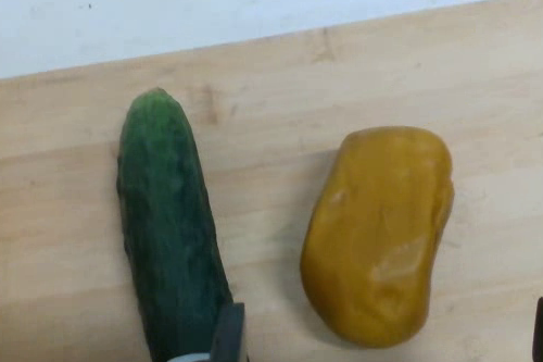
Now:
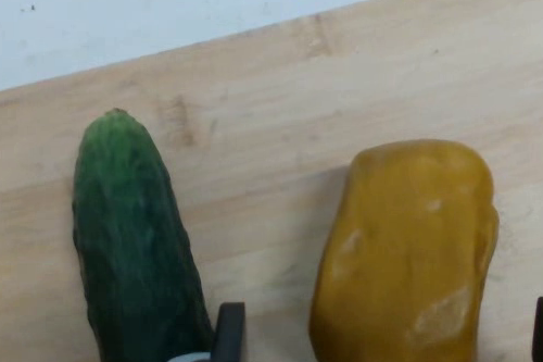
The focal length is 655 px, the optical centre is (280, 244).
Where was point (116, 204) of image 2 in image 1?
[155, 158]
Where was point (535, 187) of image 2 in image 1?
[490, 176]
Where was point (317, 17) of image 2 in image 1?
[325, 31]
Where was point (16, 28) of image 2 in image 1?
[75, 21]
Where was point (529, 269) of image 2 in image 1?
[480, 239]
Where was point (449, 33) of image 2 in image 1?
[430, 50]
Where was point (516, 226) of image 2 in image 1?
[472, 205]
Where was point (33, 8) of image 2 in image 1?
[90, 6]
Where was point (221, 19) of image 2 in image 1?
[245, 26]
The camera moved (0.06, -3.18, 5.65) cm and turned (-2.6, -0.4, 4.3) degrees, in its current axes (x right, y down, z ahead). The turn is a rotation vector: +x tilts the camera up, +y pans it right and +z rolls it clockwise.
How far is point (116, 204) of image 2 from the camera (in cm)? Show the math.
In image 1: (155, 158)
Lens distortion: small
Without the rotation = (155, 158) rotated by (2.6, 0.4, -4.3) degrees = (152, 137)
Parallax in y = 137 - 204 = -67 px
Pixels from centre = 137 - 244 = -107 px
Depth = (focal length * move down - pixels from centre * move ahead) / parallax = (655 * (-3.18) - (-107) * 5.65) / (-67) = (-2082.9 - (-604.55)) / (-67) = -1478.35 / (-67) = 22.1 cm
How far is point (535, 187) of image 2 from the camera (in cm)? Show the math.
In image 1: (490, 176)
Lens distortion: small
Without the rotation = (490, 176) rotated by (2.6, 0.4, -4.3) degrees = (490, 130)
Parallax in y = 130 - 187 = -57 px
Pixels from centre = 130 - 244 = -114 px
Depth = (focal length * move down - pixels from centre * move ahead) / parallax = (655 * (-3.18) - (-114) * 5.65) / (-57) = (-2082.9 - (-644.1)) / (-57) = -1438.8 / (-57) = 25.2 cm
